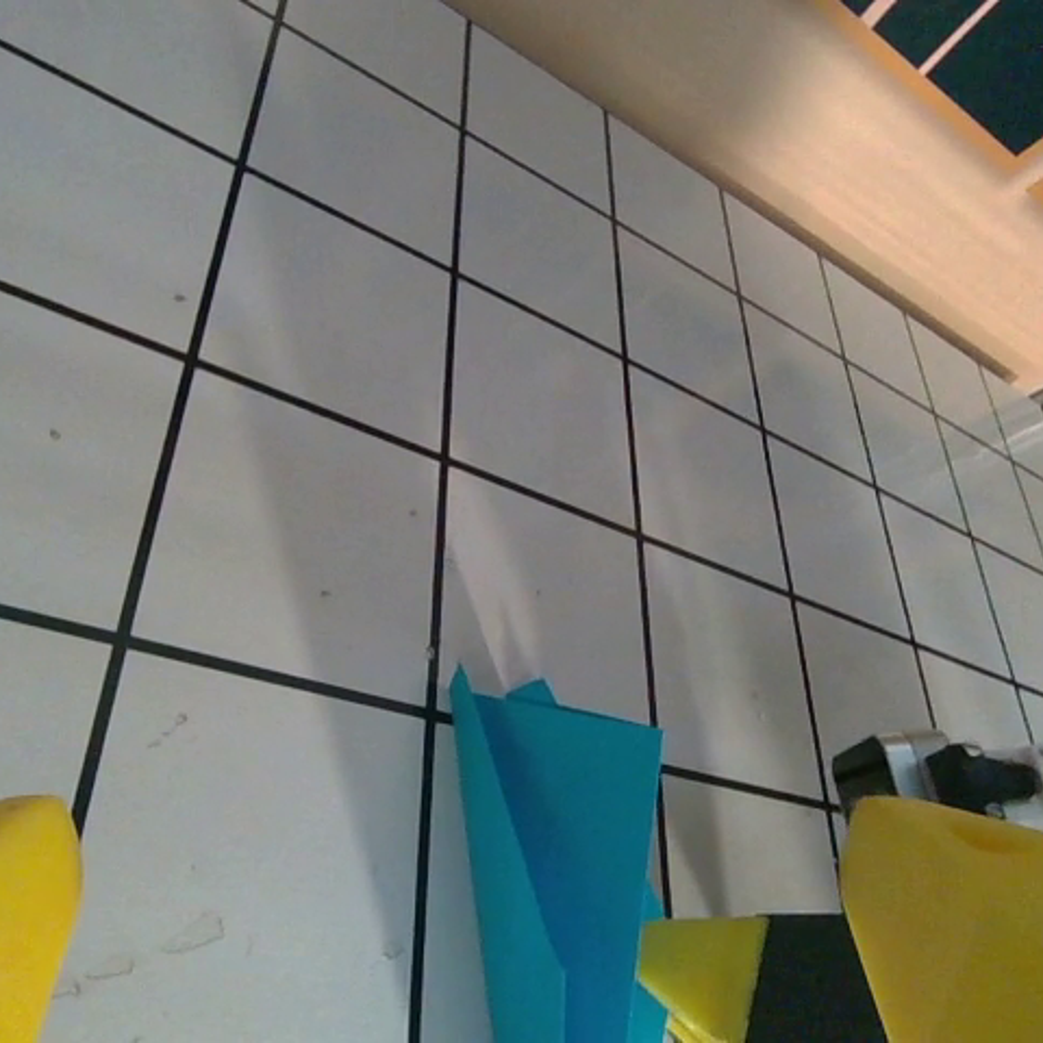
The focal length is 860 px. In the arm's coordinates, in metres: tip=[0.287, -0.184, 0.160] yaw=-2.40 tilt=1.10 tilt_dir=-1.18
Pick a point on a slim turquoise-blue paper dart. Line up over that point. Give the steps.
Slim turquoise-blue paper dart: pixel (559, 870)
Where the gripper would land: (97, 935)
Error right in the picture ≈ 0.118 m
Error up in the picture ≈ 0.021 m
Picture right, in the arm's axes = (cos(yaw), sin(yaw)) = (cos(-2.40), sin(-2.40)) = (-0.737, -0.675)
Picture up, in the arm's axes = (-sin(yaw), cos(yaw)) = (0.675, -0.737)
Move = error right * picture right + error up * picture up = 0.118 * (-0.737, -0.675) + 0.021 * (0.675, -0.737) = (-0.073, -0.095) m
Goal = tip + move = (0.287, -0.184) + (-0.073, -0.095) = (0.214, -0.279) m
Distance to move = sqrt((-0.073)^2 + (-0.095)^2) = 0.120 m
Lined up before the move (within 0.02 m)? 0.120 >= 0.02, so no
